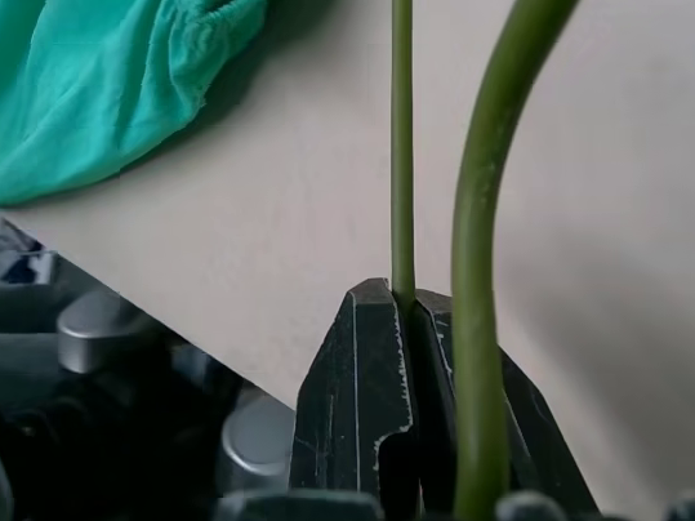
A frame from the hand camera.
- Say whether the spot at pixel (152, 78) is located less than 0.39 m from the camera that shot this. True or false?
- True.
- How far into the scene is the spot at pixel (236, 183), counting from the camera?
- ~0.205 m.
- Which has more distance from the camera: the spot at pixel (598, 317) or the spot at pixel (187, 286)?
- The spot at pixel (187, 286).
